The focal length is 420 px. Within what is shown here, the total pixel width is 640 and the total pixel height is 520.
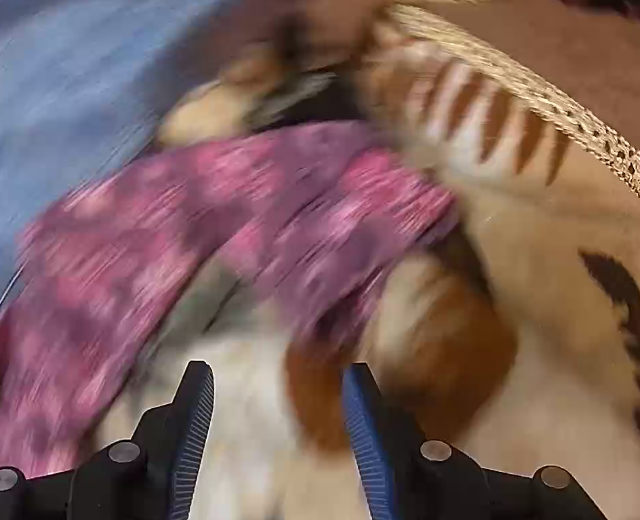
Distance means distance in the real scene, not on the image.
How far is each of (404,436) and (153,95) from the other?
0.866ft

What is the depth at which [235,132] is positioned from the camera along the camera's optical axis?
0.755ft

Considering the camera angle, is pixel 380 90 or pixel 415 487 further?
pixel 380 90

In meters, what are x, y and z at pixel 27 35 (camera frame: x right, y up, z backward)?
(-0.206, 0.166, -0.215)

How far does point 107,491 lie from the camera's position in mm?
58

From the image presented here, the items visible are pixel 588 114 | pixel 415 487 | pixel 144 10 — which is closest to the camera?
pixel 415 487

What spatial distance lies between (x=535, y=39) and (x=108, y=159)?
0.282 meters

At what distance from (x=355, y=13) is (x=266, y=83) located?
2.47 inches

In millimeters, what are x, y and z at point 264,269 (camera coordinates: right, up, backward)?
(-27, -5, -201)

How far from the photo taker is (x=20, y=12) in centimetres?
20.4

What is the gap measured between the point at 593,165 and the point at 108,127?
0.962ft

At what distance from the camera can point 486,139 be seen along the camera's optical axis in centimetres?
16.6

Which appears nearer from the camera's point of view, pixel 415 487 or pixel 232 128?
pixel 415 487

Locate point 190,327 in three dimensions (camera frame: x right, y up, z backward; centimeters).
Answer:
(-7.1, -3.8, -22.2)

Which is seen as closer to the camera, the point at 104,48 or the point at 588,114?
the point at 588,114

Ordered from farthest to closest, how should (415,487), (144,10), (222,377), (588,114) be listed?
(144,10) → (222,377) → (588,114) → (415,487)

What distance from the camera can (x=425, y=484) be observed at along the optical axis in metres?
0.070

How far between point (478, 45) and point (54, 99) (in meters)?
0.277

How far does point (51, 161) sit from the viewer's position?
260 mm

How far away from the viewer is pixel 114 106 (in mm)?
253

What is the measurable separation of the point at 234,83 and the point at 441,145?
4.76 inches

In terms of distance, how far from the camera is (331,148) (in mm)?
196

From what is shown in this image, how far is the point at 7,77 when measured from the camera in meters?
0.223
